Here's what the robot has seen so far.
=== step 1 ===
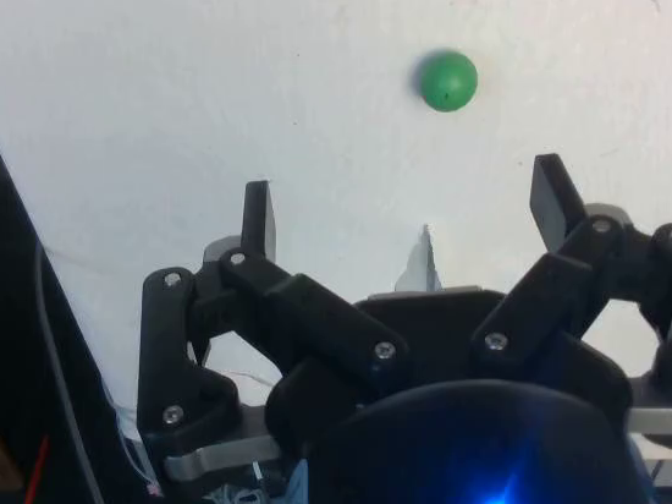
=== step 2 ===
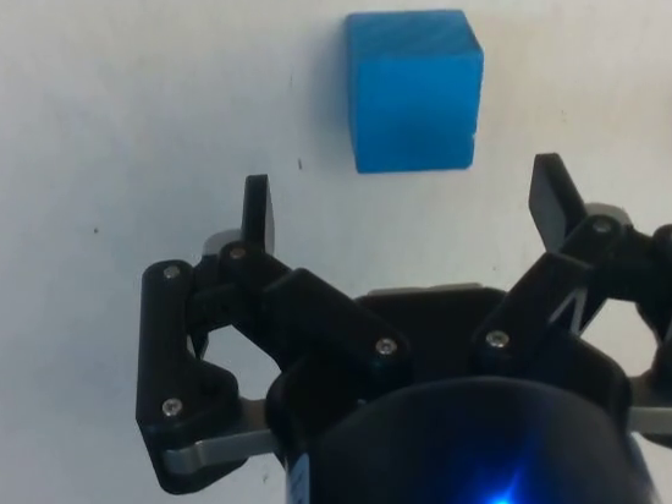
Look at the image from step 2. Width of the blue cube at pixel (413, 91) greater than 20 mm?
Yes.

